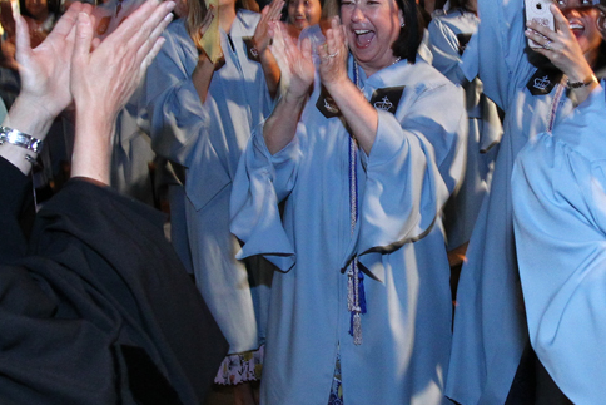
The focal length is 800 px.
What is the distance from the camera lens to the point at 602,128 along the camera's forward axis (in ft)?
5.91

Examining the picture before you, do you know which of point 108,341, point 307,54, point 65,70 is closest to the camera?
point 108,341

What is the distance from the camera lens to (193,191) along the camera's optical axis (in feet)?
15.3

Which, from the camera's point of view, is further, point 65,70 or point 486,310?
point 486,310

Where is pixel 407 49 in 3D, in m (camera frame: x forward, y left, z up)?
(3.39, -0.45, 0.64)

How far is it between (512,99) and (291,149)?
112 centimetres

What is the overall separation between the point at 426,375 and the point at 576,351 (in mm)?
1590

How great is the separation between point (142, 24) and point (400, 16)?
187 cm

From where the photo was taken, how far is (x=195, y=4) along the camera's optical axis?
501cm

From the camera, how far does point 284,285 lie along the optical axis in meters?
3.28

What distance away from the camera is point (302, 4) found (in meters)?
5.02

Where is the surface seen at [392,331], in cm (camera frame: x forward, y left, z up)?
(307, -35, -50)

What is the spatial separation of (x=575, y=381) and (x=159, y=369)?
83cm

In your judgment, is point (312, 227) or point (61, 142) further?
point (61, 142)

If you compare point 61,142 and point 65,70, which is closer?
point 65,70

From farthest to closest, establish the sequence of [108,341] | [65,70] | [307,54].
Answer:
[307,54], [65,70], [108,341]

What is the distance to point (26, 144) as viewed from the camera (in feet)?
5.06

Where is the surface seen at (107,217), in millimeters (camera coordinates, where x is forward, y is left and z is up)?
(1499, 341, -28)

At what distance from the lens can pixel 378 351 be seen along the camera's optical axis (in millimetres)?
3082

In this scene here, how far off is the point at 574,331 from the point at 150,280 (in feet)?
2.78

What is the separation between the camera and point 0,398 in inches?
48.6

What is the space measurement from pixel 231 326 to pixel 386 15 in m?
2.18

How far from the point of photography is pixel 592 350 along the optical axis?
1584 mm
